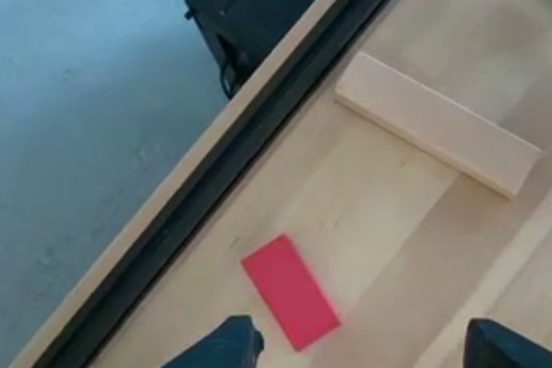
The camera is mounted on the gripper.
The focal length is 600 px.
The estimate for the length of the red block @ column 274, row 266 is 6 cm.
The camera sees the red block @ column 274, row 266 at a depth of 34 cm.
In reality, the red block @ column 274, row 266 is 3 cm wide.
